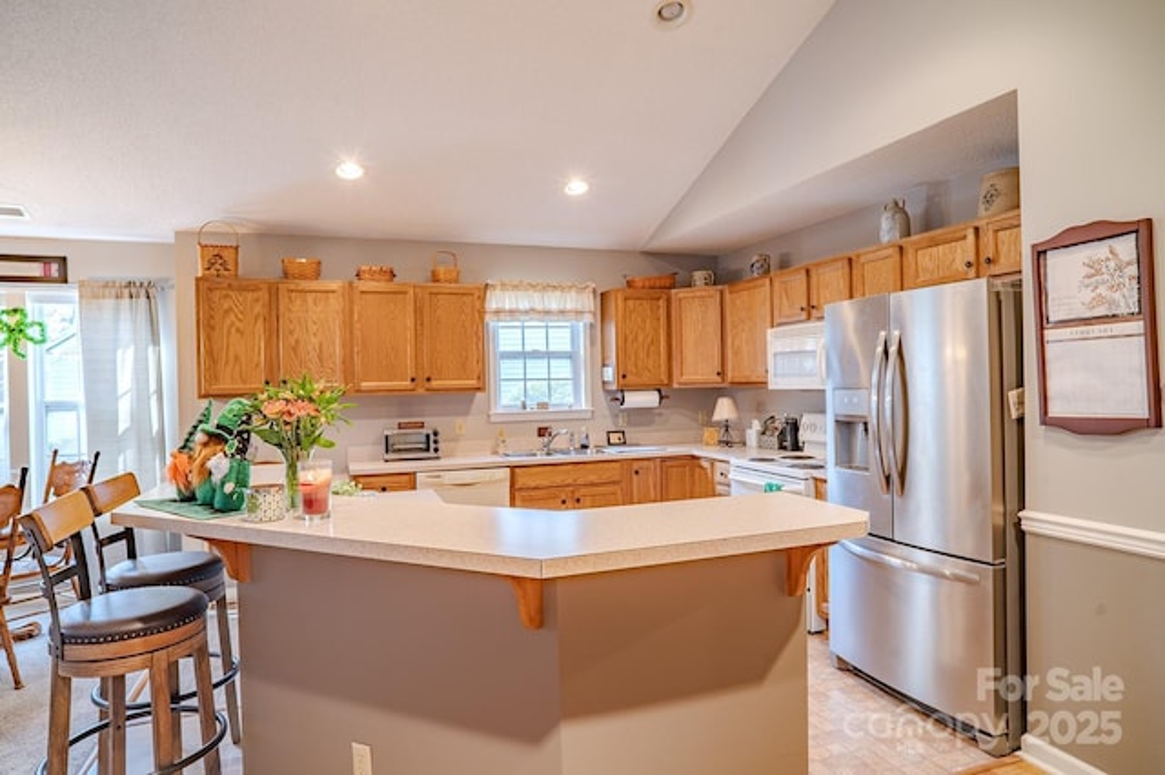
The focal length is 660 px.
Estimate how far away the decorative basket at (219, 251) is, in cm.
435.9
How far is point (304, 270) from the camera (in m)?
4.516
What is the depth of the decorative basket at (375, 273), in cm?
469.5
